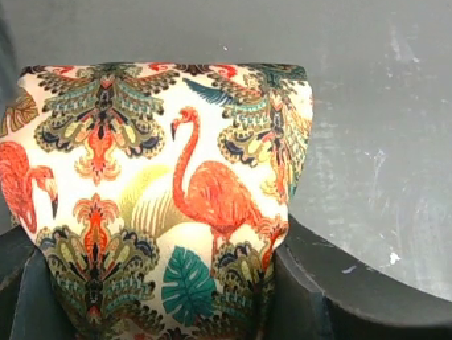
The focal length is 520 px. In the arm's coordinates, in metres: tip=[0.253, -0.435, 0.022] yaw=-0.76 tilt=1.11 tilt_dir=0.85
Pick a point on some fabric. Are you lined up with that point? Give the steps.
Fabric: pixel (148, 175)
Spot straight below the gripper: (163, 195)
Error right in the image ≈ 0.002 m
Error up in the image ≈ -0.002 m
Image right, in the arm's axes = (cos(yaw), sin(yaw)) = (cos(-0.76), sin(-0.76)) = (0.725, -0.689)
Image up, in the arm's axes = (-sin(yaw), cos(yaw)) = (0.689, 0.725)
Move = error right · image right + error up · image up = 0.002 · (0.725, -0.689) + (-0.002) · (0.689, 0.725) = (0.000, -0.003) m
New position = tip + move = (0.253, -0.435) + (0.000, -0.003) = (0.253, -0.438) m
Distance to move = √(0.000² + (-0.003)²) = 0.003 m
Lined up (within 0.02 m)? 0.003 < 0.02, so yes
